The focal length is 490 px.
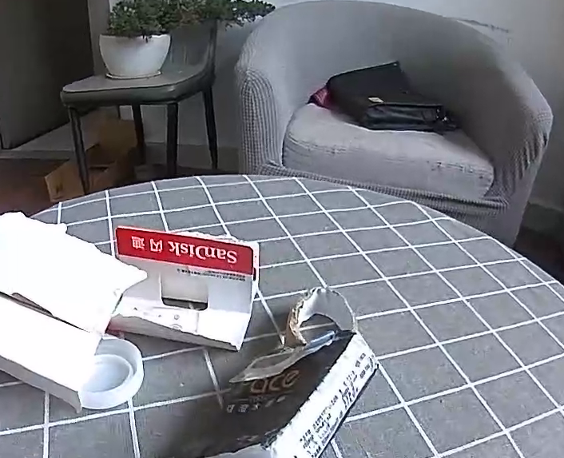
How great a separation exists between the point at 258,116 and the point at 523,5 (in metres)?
1.011

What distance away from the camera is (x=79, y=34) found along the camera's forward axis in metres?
2.612

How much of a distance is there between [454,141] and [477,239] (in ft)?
2.843

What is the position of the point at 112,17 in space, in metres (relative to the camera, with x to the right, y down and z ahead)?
(-0.465, -0.646, 1.292)

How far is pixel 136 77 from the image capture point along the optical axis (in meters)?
1.446

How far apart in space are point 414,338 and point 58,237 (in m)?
0.191

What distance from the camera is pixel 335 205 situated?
15.77 inches

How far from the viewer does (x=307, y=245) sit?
0.338 m

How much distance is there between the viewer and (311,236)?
351 mm

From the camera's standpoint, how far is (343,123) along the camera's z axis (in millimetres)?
1201

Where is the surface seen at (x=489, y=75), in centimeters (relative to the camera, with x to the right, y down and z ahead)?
(51.9, -40.6, 112.1)

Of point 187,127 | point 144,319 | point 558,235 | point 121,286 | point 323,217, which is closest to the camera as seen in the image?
point 121,286

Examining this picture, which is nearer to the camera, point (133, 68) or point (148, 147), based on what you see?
point (133, 68)

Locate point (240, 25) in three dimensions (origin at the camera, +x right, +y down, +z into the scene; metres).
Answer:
(-0.114, -0.657, 1.471)

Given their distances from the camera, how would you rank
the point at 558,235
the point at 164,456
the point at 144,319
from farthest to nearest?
the point at 558,235 > the point at 144,319 > the point at 164,456

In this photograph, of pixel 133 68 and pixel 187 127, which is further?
pixel 187 127

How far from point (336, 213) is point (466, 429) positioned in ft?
0.714

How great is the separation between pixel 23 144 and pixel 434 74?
2.058 meters

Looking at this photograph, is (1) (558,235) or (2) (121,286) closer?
(2) (121,286)

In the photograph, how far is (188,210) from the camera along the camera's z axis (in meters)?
0.380

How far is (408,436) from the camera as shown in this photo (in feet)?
0.642

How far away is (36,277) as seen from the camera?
201mm

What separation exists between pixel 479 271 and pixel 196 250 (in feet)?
0.651
